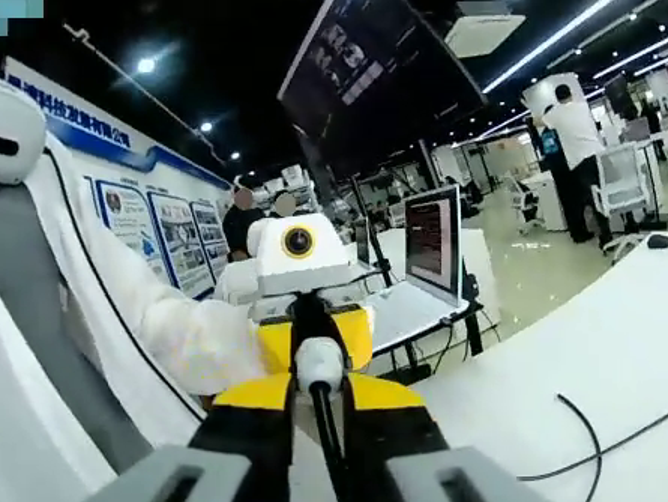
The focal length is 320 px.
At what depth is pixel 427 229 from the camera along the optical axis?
2.465ft

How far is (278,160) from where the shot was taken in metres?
4.477

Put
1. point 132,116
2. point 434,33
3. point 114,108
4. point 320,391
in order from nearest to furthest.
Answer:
point 320,391 → point 434,33 → point 114,108 → point 132,116

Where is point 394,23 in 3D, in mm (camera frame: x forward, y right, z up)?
(432, 106, 387)

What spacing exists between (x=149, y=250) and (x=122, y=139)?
95.1 cm

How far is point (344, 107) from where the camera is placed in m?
0.712

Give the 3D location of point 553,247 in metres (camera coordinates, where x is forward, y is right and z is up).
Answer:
(3.124, 2.622, 0.013)

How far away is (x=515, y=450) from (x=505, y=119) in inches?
239.34

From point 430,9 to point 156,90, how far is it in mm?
2824

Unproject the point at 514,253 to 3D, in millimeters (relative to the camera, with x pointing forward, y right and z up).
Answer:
(3523, 2267, -50)

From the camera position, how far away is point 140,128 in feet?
7.682

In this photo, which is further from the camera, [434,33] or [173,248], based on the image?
[173,248]

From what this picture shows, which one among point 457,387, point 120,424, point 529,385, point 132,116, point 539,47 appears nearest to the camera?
point 120,424

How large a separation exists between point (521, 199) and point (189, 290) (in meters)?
4.216

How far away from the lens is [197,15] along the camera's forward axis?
1705mm

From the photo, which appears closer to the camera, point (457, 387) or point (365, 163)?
point (457, 387)

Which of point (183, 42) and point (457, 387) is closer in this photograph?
point (457, 387)

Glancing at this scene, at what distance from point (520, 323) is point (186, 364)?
7.587 ft

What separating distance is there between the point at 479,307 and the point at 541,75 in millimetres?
6570

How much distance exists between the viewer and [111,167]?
1.835 metres

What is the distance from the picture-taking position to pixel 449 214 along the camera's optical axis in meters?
0.623

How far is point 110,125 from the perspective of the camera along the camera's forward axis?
187.0cm

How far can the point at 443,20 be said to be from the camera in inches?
96.20
